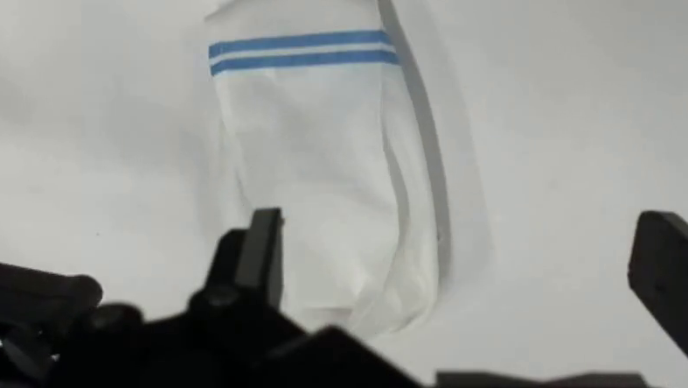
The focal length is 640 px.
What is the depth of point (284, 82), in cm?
49.5
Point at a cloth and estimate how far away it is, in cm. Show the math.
Position in the image: (311, 114)
Edge pixels: (226, 170), (433, 120)
Size in pixels = sqrt((433 - 226)**2 + (170 - 120)**2) = 213 px
True size ~ 17.6 cm
Distance from the camera = focal length * true size / size in pixels = 640 * 17.6 / 213 = 52.9 cm
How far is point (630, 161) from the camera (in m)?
0.525
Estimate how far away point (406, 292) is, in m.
0.531
